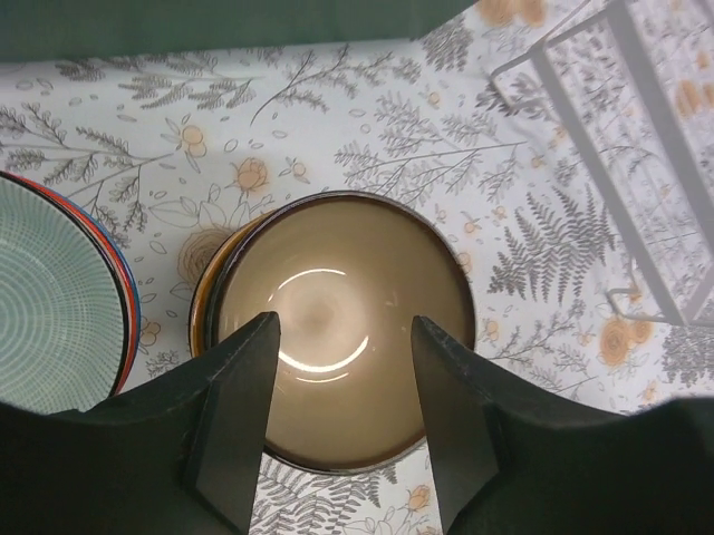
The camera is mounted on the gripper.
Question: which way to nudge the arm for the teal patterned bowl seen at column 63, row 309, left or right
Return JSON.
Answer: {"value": "left"}

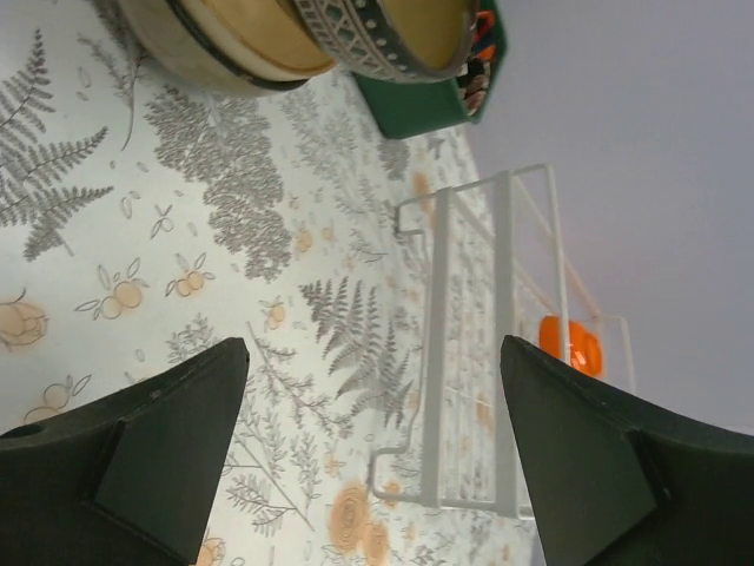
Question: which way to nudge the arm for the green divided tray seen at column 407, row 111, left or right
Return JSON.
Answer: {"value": "right"}

